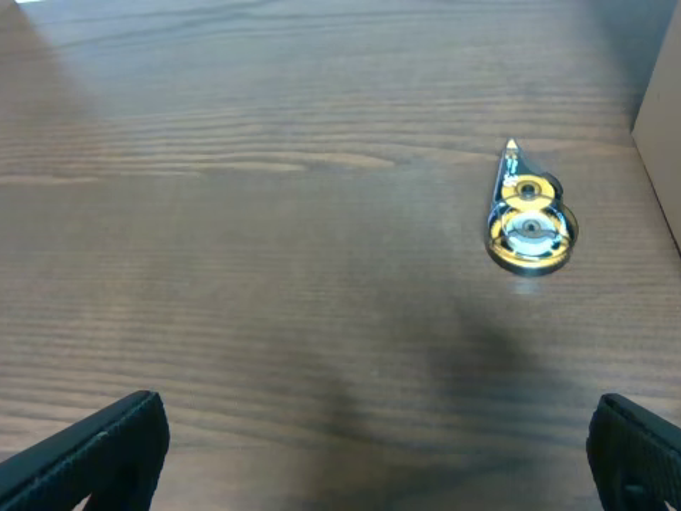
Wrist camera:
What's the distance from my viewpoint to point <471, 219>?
The depth is 0.265 m.
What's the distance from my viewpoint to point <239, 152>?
The depth is 0.343 m.
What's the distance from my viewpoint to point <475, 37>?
The depth is 0.383 m.
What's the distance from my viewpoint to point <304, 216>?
The depth is 0.291 m.
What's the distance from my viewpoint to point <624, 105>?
The depth is 0.299 m.
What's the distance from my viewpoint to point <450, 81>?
The depth is 0.351 m.
